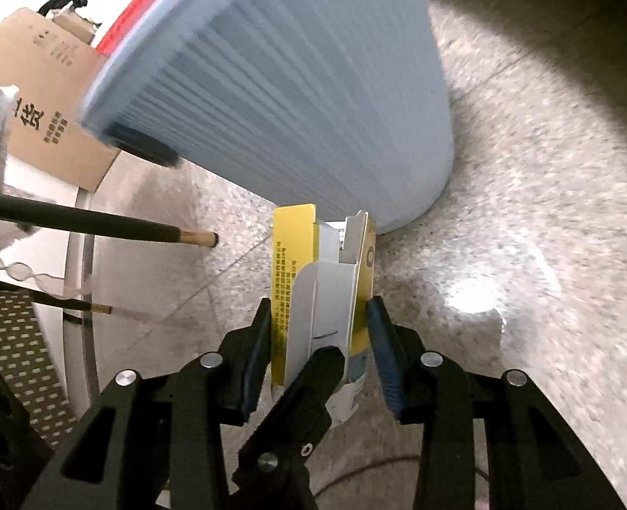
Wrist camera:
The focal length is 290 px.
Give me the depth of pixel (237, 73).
3.3 inches
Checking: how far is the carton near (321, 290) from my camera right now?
4.3 inches
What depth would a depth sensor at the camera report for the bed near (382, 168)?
no bed visible
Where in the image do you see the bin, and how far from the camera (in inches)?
(302, 82), 3.9 inches
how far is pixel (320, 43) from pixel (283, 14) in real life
0.8 inches
